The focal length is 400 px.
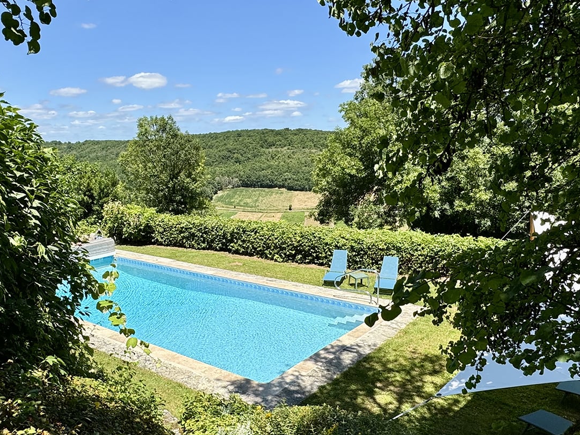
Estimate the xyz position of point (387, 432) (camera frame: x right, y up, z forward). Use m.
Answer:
(0.97, -2.15, 3.95)

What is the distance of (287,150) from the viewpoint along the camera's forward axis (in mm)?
71419

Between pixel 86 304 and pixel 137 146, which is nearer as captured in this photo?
pixel 86 304

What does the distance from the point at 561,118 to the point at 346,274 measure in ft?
32.6

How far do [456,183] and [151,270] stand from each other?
15.8 metres

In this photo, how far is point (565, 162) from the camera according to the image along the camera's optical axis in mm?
3050

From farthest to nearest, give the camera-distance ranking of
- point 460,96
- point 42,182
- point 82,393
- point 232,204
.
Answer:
point 232,204
point 42,182
point 82,393
point 460,96

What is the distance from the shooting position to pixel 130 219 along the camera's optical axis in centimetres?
1963

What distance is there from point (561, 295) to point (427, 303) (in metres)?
0.83

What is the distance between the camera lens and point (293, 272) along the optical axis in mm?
14299

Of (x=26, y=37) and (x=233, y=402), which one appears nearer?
(x=26, y=37)

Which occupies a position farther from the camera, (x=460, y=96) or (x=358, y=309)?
(x=358, y=309)

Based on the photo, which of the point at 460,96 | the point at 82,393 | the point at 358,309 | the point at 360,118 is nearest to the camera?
the point at 460,96

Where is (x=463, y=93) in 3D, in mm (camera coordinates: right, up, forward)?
(886, 630, 2209)

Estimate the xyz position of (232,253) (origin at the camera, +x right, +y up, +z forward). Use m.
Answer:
(-2.53, -1.62, 17.33)

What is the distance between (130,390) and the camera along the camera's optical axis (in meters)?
4.18

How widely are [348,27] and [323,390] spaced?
220 inches

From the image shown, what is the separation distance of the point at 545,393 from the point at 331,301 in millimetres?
5801

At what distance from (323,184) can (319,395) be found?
20486 mm

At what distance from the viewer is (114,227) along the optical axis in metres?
20.1

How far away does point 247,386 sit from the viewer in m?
6.65

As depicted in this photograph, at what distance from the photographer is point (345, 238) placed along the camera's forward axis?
14697 millimetres

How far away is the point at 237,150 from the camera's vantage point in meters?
73.3
